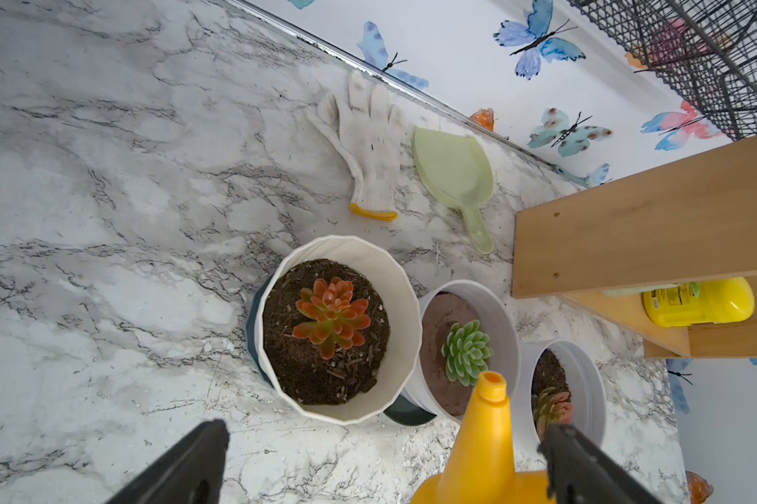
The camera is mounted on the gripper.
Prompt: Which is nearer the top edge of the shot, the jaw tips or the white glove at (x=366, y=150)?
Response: The white glove at (x=366, y=150)

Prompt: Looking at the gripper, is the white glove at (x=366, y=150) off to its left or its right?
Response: Left

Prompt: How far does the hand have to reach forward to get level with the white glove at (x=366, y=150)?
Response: 407 millimetres

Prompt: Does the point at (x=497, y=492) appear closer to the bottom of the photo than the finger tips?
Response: Yes

